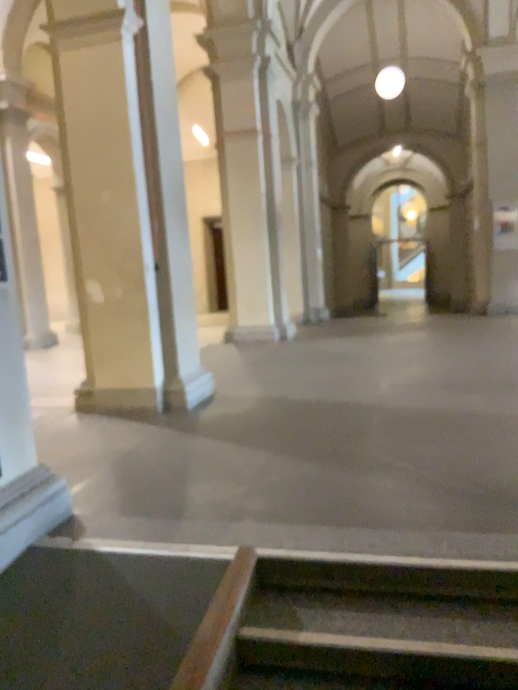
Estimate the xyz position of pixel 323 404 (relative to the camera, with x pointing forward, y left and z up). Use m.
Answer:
(4.75, -0.54, -0.55)

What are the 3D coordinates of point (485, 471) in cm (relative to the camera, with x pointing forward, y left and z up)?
(307, -120, -71)

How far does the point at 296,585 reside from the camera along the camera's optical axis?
7.69 feet

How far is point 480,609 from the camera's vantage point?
7.05ft

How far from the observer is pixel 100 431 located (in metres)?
4.38

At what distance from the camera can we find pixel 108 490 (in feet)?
10.4

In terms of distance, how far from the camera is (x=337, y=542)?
2.44 meters

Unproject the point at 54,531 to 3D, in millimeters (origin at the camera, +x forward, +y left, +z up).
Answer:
(2699, 945, -898)

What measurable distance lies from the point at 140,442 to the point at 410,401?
83.1 inches

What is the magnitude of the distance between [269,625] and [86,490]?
147 cm

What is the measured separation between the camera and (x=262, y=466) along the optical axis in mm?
3434

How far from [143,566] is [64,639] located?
437mm

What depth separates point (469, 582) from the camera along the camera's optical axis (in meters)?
2.26

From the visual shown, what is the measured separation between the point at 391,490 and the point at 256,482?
0.72 meters

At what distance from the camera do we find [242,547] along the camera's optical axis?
237 centimetres

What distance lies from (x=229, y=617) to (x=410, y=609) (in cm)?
68

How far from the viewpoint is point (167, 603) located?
210cm
